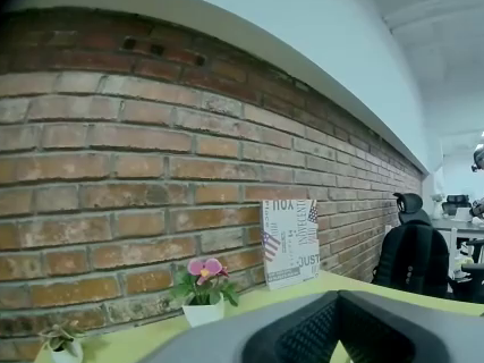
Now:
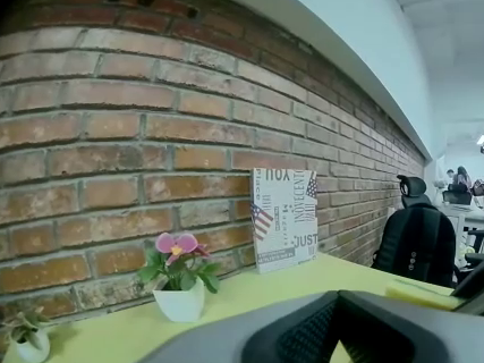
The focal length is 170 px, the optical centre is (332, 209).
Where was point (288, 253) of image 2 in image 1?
[294, 272]
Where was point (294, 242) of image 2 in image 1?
[299, 262]
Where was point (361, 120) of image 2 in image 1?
[356, 146]
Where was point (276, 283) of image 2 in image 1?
[284, 298]
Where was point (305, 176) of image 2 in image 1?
[306, 204]
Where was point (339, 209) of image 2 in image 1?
[339, 229]
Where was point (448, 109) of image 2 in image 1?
[441, 123]
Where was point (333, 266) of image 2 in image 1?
[335, 280]
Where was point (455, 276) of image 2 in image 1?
[450, 287]
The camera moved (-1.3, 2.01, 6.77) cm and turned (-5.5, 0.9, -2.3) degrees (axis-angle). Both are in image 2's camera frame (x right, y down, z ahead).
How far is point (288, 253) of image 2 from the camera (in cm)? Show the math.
In image 1: (294, 272)
Lens distortion: small
Without the rotation = (294, 272) rotated by (5.5, -0.9, 2.3) degrees = (290, 253)
Parallax in x = 290 - 288 = 2 px, too small to triangulate
Depth by eye ≈ 42.7 cm
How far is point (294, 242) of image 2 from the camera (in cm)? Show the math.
In image 1: (299, 262)
Lens distortion: small
Without the rotation = (299, 262) rotated by (5.5, -0.9, 2.3) degrees = (295, 243)
Parallax in x = 295 - 294 = 1 px, too small to triangulate
Depth by eye ≈ 43.5 cm
